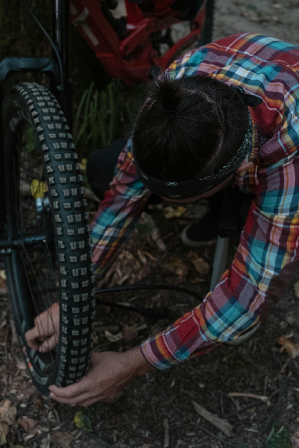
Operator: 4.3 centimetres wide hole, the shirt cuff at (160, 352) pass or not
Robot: no
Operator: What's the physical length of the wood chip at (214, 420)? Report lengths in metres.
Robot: Maybe 0.113 metres.
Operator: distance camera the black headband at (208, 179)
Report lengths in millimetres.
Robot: It's about 1063 millimetres away.
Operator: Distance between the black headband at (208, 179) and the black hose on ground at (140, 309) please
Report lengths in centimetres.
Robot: It's about 57.2 centimetres.
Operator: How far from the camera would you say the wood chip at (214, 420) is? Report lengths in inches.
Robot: The wood chip at (214, 420) sits about 55.3 inches away.
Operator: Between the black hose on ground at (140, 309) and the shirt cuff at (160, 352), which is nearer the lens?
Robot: The closer one is the shirt cuff.
